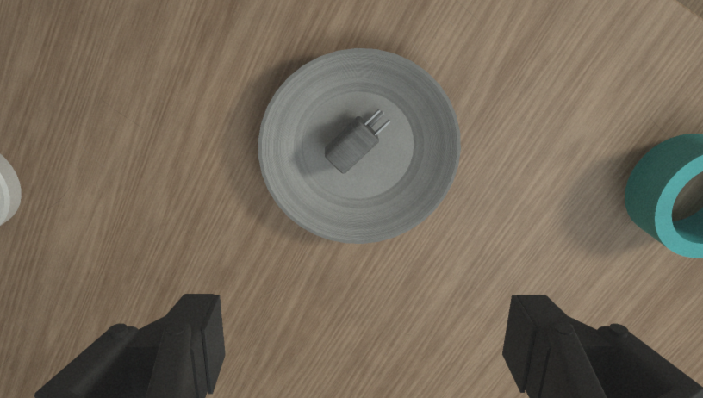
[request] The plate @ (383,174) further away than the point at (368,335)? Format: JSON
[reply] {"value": false}
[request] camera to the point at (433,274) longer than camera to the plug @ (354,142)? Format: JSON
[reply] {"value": true}
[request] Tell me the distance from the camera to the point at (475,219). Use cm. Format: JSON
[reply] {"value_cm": 47.7}
